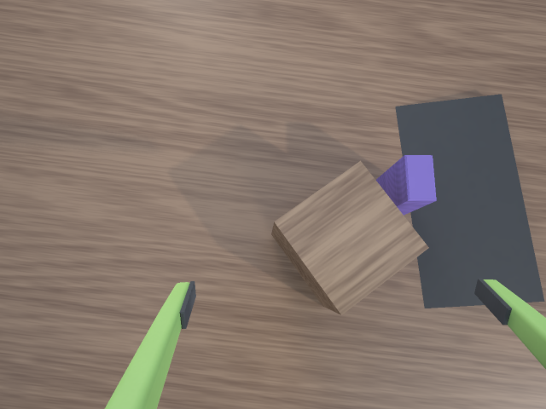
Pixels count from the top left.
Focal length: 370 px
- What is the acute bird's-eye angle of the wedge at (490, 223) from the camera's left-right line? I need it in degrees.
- 86 degrees.
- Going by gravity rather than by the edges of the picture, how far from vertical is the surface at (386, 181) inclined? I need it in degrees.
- 0 degrees.
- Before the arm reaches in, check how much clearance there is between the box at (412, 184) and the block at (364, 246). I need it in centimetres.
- 0.9 cm.
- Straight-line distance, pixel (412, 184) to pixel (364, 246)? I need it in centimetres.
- 4.7 cm.
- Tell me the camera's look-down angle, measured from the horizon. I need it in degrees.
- 79 degrees.
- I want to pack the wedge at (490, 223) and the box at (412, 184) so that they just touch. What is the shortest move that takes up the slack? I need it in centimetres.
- 0.6 cm.
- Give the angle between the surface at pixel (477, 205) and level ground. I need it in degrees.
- 9 degrees.
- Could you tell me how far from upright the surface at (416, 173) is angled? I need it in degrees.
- 90 degrees.
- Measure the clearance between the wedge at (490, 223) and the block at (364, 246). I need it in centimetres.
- 1.9 cm.
